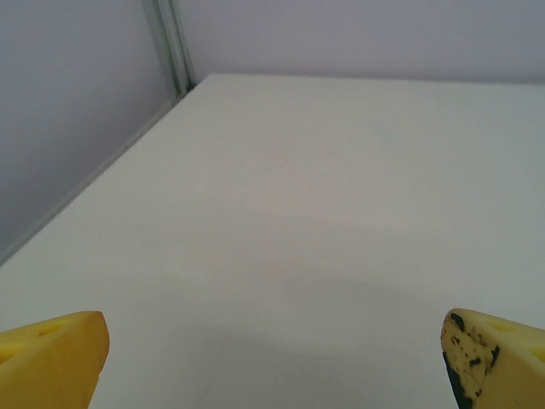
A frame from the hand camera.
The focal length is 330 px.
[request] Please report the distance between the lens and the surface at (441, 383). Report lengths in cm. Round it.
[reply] around 16 cm
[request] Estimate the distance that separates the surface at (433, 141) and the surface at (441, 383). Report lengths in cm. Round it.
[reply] around 23 cm
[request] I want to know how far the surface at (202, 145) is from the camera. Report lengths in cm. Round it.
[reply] around 35 cm
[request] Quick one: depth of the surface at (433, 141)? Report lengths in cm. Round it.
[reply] around 32 cm
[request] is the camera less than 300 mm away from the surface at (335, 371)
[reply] yes
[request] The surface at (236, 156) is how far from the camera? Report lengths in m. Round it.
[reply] around 0.33 m
